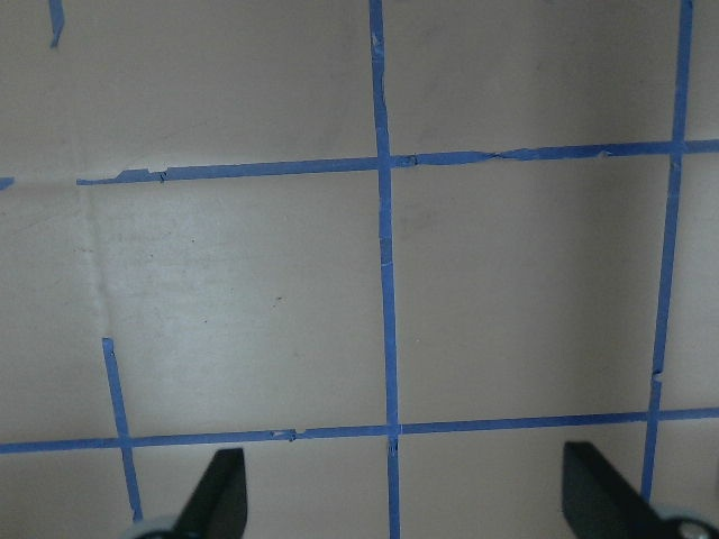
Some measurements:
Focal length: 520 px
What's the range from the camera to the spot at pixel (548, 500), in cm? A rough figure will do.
50 cm

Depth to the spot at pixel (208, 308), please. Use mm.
451 mm

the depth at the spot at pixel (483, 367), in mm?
465 mm

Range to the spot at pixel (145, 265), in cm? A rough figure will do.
44 cm

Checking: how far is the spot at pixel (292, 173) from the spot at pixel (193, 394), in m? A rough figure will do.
0.22 m

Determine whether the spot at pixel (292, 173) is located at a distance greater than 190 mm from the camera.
yes

